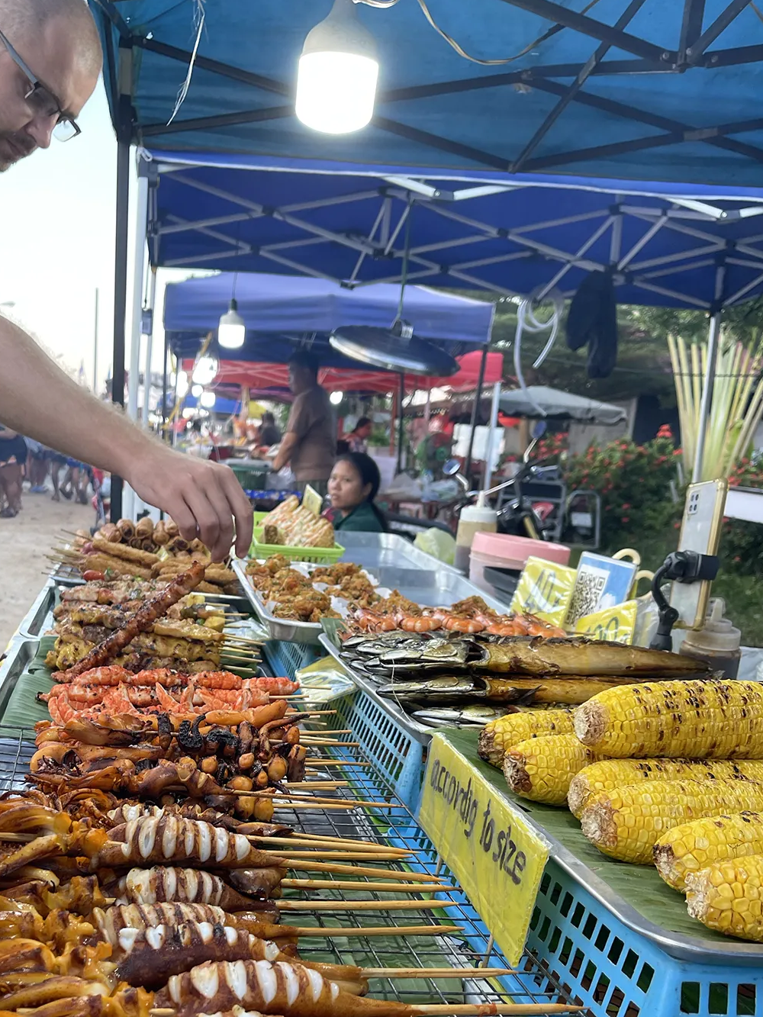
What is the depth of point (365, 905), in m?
1.48
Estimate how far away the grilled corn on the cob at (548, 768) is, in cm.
153.5
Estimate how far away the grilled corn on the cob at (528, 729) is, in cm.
170.1
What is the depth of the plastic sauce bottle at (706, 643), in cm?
232.4
